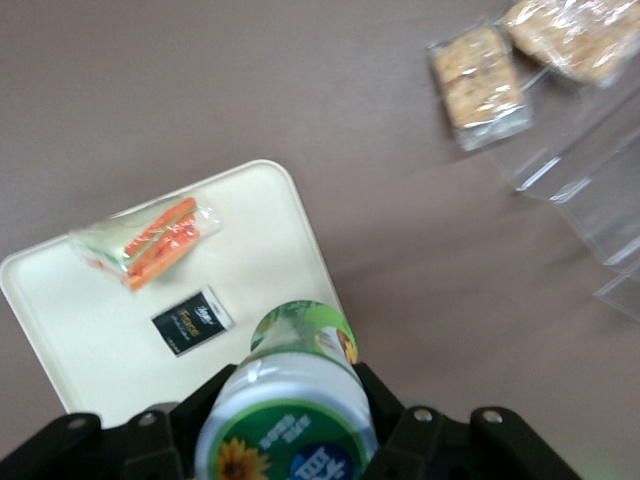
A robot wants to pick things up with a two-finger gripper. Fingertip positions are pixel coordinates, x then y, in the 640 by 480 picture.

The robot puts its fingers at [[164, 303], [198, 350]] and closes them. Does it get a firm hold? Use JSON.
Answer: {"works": true}

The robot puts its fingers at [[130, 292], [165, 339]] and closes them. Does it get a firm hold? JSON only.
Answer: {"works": false, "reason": "slips"}

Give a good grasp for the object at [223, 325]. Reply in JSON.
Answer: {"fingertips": [[174, 298], [207, 344]]}

